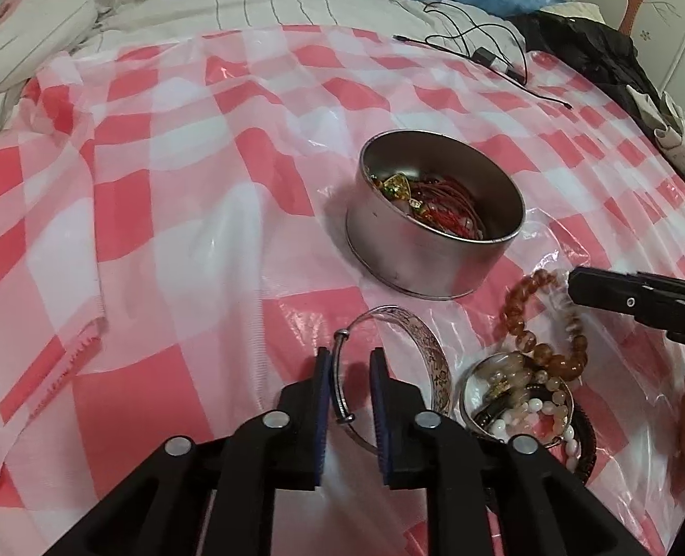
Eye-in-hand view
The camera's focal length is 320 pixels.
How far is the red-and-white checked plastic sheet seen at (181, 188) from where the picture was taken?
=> 14.9 centimeters.
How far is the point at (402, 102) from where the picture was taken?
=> 27.7 centimeters.
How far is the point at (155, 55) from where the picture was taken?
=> 26.0 centimeters.
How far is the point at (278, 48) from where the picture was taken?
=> 30.9 centimeters.
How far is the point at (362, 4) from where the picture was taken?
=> 51.4 centimeters.
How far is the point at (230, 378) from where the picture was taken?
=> 10.8 centimeters.
